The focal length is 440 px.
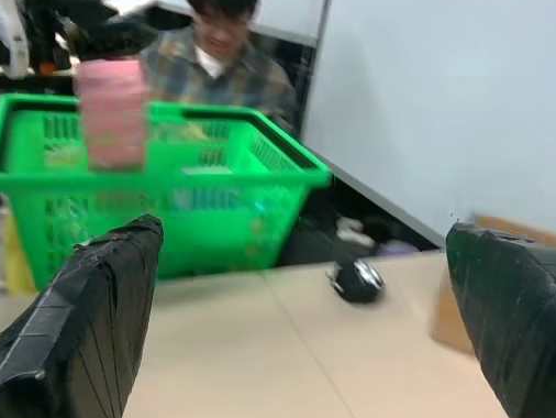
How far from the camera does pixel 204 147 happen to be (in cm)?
79.5

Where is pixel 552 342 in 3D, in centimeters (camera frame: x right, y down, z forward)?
(4.1, 2.0, 6.7)

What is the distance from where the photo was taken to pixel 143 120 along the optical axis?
0.476m

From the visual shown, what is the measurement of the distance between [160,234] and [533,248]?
76 millimetres

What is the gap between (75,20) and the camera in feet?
1.103

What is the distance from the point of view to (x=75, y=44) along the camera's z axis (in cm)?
34.6

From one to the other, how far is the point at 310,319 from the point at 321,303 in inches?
1.42

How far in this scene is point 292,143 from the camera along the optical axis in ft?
2.223

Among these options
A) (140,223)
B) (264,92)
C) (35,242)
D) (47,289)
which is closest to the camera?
(47,289)

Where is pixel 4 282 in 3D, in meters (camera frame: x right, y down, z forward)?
(-0.436, 0.117, 0.671)

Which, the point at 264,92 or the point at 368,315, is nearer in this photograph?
the point at 368,315

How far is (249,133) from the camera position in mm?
790

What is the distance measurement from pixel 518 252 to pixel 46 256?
0.547 m

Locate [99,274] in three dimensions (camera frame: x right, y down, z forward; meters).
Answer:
(-0.029, 0.011, 0.069)

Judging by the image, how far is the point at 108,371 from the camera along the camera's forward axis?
2.72 inches

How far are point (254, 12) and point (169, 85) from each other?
0.305m

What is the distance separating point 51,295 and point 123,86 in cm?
40.8

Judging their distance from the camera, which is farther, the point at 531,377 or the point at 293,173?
the point at 293,173

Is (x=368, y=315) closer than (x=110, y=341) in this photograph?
No

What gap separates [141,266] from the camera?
8.7 centimetres

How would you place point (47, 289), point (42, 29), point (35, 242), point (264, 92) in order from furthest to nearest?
point (264, 92) > point (35, 242) > point (42, 29) > point (47, 289)

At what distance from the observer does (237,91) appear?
1178 mm

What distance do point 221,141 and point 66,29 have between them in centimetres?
47.3
